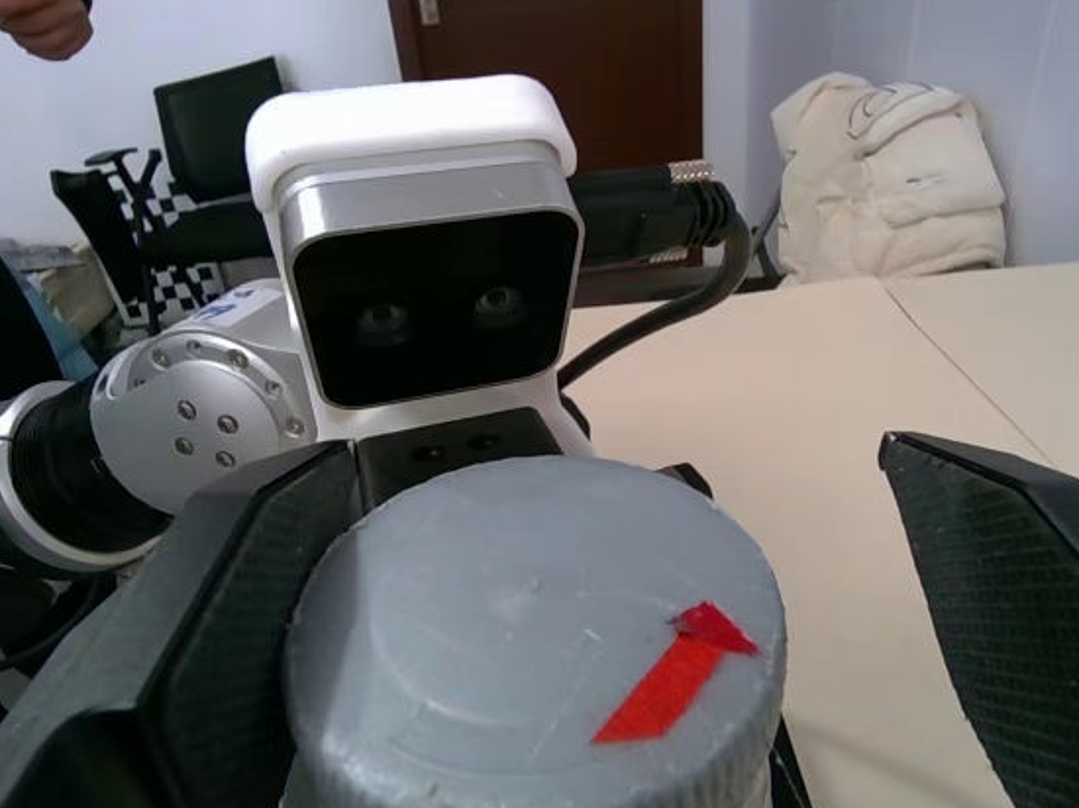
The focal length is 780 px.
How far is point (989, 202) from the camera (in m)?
0.997
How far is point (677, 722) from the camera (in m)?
0.063
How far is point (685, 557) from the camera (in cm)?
7.9
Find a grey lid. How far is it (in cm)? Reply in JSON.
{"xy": [479, 626], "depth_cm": 7.3}
